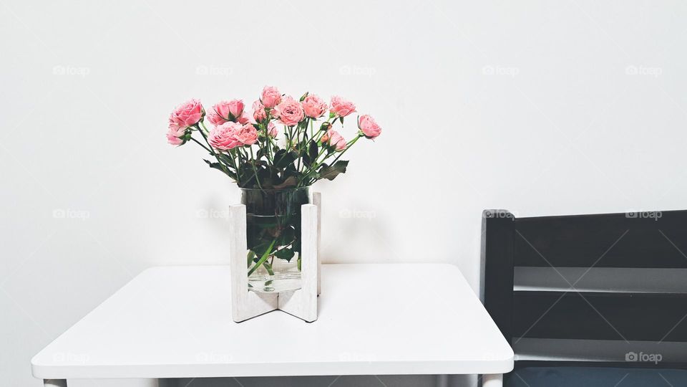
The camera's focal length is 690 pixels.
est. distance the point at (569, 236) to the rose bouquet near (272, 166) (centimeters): 53
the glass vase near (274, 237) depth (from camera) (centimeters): 97
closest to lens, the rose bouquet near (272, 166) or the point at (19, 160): rose bouquet near (272, 166)
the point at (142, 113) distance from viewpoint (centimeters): 118
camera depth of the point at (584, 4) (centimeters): 117
